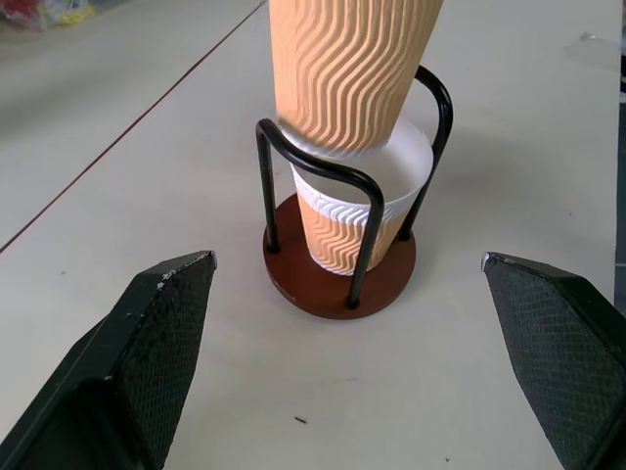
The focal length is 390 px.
**Order the cup @ column 352, row 228 and the spot at pixel column 83, row 318 by distance to the camera: which is closest? Reply in plain English.**
The cup @ column 352, row 228 is nearer.

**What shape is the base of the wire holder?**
Round, like a disc.

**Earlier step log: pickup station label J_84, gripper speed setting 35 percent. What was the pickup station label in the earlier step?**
The pickup station label was J_84.

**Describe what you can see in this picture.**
Between your two dark gripper fingers, a tan ripple-textured paper cup sits in a black wire holder on a pale table, with another similar cup just above it.

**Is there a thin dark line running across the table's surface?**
Yes, a thin dark line runs across the pale tabletop.

